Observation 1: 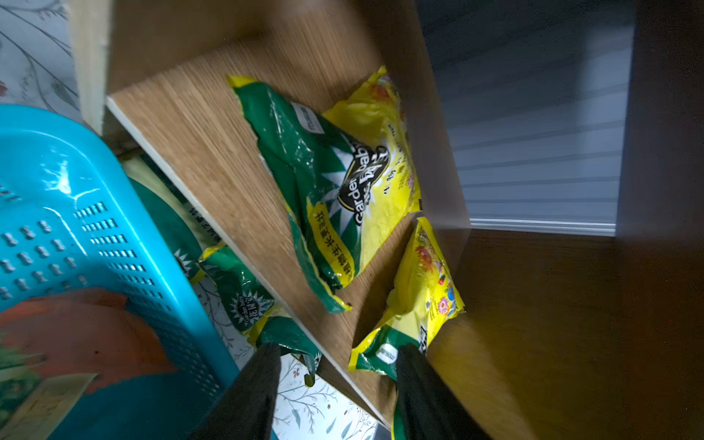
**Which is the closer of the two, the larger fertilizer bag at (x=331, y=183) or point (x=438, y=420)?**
Point (x=438, y=420).

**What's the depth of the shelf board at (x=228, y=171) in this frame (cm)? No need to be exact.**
11 centimeters.

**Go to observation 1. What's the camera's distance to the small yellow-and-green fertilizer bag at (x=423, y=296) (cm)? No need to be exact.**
19 centimeters.

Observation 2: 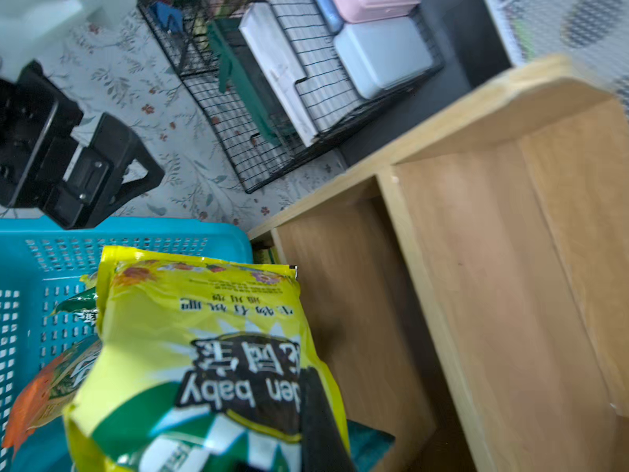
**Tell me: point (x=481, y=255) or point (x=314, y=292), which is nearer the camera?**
Point (x=481, y=255).

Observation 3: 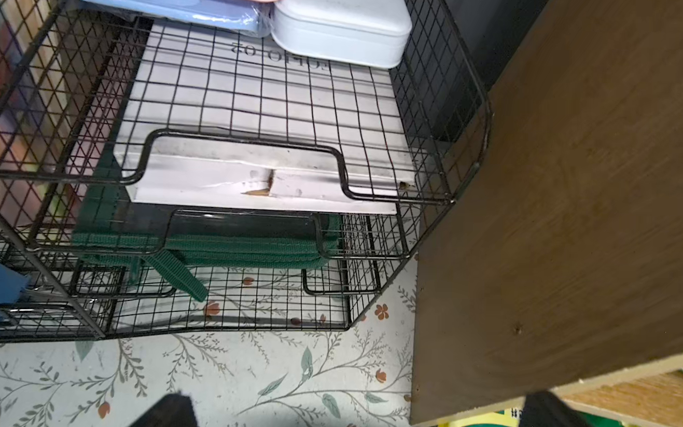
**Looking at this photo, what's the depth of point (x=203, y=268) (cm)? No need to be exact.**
36 centimeters.

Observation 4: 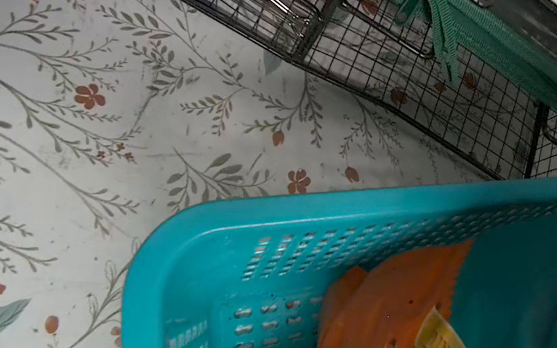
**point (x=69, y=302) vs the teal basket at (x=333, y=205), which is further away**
Point (x=69, y=302).

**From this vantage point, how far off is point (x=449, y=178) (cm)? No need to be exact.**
34 centimeters.

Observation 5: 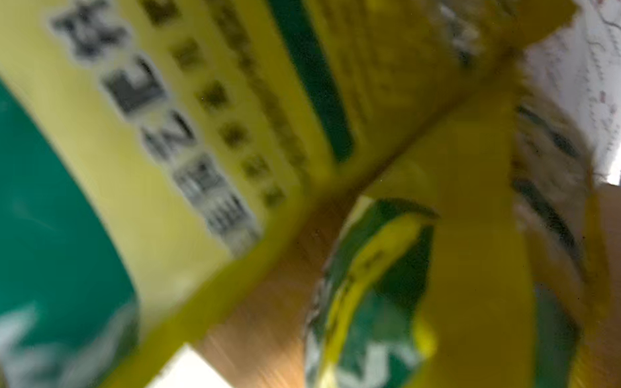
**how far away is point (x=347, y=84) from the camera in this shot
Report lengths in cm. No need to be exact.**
8 centimeters.

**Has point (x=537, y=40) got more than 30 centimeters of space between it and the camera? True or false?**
False.

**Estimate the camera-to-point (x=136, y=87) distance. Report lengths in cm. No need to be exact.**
7 centimeters.

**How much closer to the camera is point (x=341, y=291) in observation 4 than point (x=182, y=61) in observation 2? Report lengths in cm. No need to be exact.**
14 centimeters.

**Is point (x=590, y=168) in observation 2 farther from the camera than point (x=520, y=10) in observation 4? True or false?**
True.

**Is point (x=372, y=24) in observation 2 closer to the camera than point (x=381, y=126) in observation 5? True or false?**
False.

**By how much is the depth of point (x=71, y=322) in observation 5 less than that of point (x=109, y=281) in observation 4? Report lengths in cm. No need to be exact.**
22 centimeters.

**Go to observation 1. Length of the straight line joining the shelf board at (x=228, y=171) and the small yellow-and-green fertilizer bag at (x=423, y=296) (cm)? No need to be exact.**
16 centimeters.

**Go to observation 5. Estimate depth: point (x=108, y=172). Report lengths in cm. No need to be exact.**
7 centimeters.

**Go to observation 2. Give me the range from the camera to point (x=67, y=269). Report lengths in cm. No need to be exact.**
28 centimeters.

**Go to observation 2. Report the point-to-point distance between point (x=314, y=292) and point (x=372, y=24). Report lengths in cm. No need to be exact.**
33 centimeters.

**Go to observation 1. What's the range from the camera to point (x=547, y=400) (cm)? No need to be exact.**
20 centimeters.

